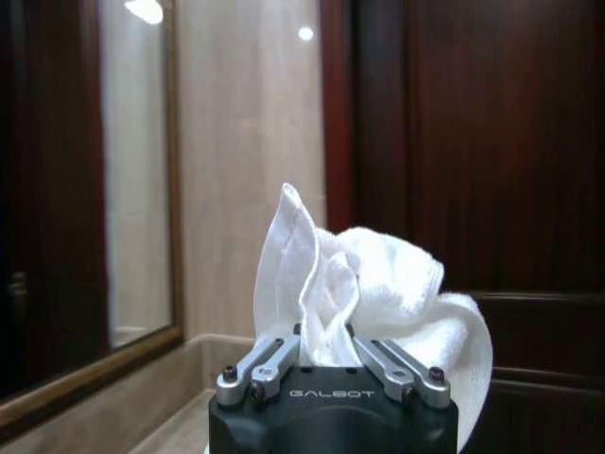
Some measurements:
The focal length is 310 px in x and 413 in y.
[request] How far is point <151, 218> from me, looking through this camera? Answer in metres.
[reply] 0.968
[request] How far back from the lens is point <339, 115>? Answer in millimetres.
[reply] 753
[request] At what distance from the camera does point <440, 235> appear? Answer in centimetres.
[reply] 79.4
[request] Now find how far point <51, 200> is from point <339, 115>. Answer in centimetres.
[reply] 120.3
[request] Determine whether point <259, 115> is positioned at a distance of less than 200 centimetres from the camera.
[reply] Yes.
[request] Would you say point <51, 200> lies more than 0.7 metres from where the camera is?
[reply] Yes.
